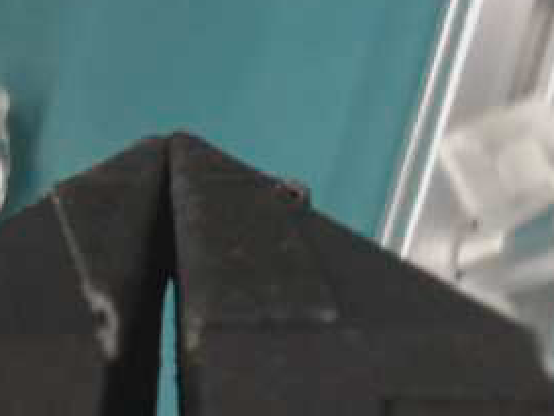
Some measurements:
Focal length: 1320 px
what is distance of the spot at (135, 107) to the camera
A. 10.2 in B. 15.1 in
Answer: A
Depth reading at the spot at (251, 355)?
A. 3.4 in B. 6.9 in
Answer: A
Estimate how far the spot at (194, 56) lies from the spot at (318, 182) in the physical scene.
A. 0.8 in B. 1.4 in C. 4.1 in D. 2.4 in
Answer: B
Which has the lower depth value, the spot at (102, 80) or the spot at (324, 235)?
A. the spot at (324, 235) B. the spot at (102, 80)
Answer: A
